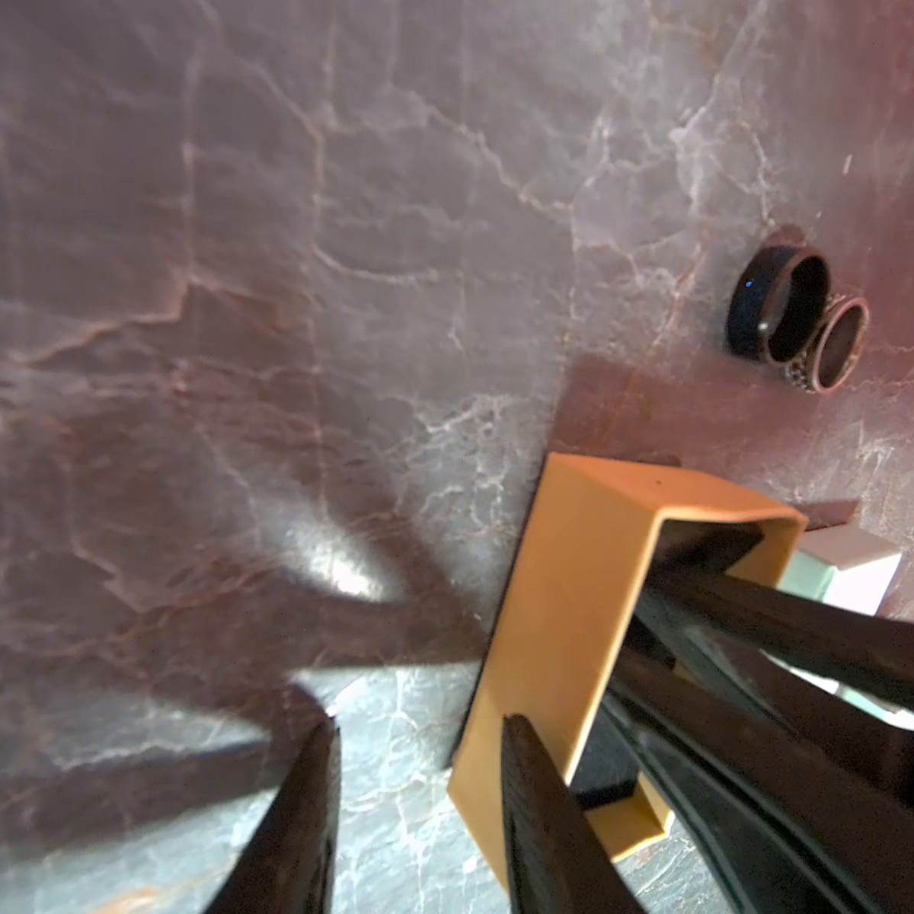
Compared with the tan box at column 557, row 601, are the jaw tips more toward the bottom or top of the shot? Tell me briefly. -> The jaw tips are nearer the bottom of the shot than the tan box at column 557, row 601.
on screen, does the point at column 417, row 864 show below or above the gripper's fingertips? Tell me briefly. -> The point at column 417, row 864 appears below the gripper's fingertips in the photo.
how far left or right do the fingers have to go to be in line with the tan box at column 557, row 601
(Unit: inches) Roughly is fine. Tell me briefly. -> 1 inch right, roughly.
